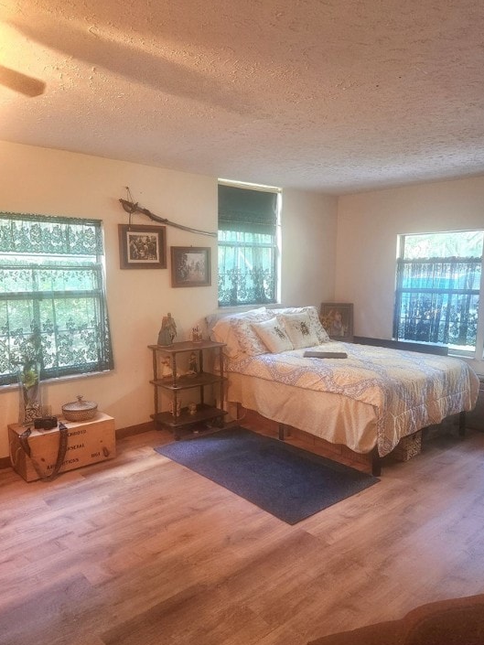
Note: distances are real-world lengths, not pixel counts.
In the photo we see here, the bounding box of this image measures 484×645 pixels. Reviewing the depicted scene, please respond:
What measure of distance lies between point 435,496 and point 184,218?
320 centimetres

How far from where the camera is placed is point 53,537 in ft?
8.16

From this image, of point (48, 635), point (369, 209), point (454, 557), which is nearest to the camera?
point (48, 635)

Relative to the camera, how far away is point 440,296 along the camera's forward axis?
488 cm

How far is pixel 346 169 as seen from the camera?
4.18 meters

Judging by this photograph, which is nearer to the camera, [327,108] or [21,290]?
[327,108]

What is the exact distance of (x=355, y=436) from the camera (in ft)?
10.5

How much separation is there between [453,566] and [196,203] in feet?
11.8

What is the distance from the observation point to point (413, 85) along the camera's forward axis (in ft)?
7.29

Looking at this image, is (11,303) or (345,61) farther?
(11,303)

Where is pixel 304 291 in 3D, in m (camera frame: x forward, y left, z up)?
(5.56, -0.79, 0.40)

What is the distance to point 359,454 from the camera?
3409 mm

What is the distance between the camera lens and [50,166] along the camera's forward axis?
3413mm

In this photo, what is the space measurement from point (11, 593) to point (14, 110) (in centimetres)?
258

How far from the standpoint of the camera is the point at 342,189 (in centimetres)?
530

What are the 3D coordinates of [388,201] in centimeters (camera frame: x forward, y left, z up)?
(524, -175, 145)

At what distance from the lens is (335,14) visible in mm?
1576

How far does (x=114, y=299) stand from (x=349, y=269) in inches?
126

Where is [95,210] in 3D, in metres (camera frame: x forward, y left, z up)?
(3.69, 1.24, 0.94)

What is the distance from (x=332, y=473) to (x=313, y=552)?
3.16 ft

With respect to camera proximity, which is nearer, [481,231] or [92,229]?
[92,229]

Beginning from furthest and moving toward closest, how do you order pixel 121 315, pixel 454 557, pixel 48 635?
1. pixel 121 315
2. pixel 454 557
3. pixel 48 635

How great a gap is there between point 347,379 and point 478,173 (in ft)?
8.65
